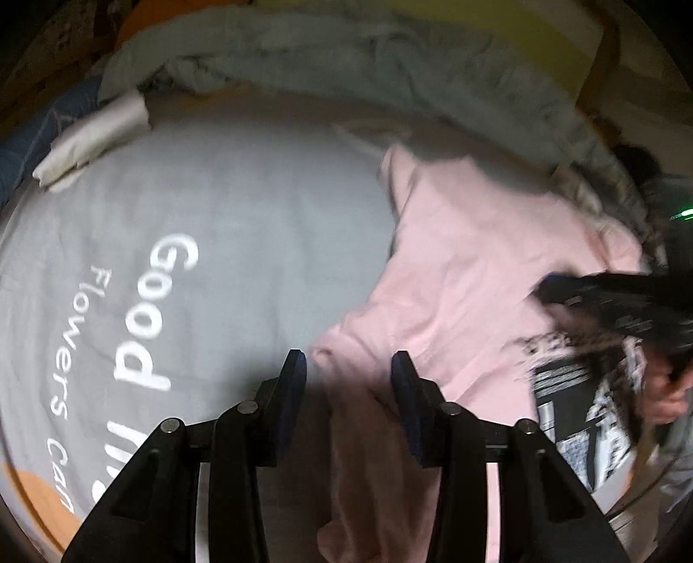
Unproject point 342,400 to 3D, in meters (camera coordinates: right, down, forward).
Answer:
(-0.001, 0.049, 0.110)

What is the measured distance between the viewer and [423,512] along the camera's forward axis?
0.08 m

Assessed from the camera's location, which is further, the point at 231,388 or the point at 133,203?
the point at 133,203

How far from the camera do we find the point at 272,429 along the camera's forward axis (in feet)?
0.23

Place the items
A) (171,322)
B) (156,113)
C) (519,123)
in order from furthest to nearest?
(519,123), (156,113), (171,322)

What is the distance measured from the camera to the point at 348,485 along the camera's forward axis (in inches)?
3.46

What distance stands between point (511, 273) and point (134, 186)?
0.31m

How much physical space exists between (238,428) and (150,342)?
7.4cm

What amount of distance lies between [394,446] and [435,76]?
55.1cm

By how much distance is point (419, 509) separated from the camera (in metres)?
0.08

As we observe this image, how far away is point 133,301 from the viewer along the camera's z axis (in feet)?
0.36

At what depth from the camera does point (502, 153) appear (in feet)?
1.29

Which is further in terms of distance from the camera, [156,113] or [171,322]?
[156,113]

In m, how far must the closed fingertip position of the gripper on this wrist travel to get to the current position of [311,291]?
0.04

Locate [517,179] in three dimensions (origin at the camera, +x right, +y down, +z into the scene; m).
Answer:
(0.273, -0.174, 0.332)

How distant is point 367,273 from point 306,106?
319mm

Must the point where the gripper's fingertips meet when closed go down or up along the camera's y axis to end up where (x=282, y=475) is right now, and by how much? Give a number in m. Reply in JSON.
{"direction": "down", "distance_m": 0.040}

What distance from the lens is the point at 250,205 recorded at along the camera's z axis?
168 millimetres

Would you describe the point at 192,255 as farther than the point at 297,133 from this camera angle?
No

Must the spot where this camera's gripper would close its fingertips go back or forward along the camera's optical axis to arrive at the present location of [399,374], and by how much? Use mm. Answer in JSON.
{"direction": "back", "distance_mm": 27}

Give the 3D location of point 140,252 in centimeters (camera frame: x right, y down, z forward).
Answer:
(-12.5, -2.3, 12.7)

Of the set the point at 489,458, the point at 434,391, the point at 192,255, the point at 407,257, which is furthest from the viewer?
the point at 407,257

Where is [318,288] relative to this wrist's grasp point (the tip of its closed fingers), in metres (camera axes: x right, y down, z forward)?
(-0.014, -0.036, 0.011)

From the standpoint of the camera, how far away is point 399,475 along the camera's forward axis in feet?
0.30

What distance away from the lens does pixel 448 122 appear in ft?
1.30

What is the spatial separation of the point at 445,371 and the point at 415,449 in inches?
2.45

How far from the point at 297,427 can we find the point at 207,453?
4.4cm
